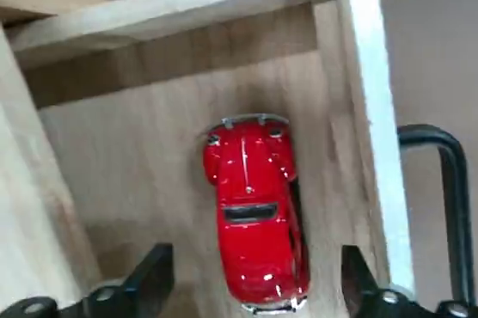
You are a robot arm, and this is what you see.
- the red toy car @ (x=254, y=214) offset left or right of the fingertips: left: 0.2 cm
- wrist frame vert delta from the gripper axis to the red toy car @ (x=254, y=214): up: 1.9 cm
